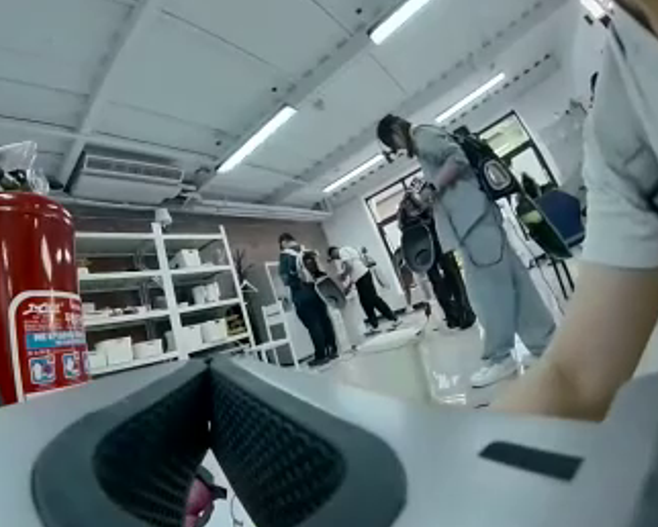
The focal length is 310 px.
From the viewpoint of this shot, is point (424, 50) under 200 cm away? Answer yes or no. no
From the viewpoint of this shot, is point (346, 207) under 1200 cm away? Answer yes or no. yes
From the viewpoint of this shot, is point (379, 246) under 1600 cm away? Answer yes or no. yes
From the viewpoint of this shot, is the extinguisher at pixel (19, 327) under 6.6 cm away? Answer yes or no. no
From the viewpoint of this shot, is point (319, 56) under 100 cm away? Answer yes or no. no
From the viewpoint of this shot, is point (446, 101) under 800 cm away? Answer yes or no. yes
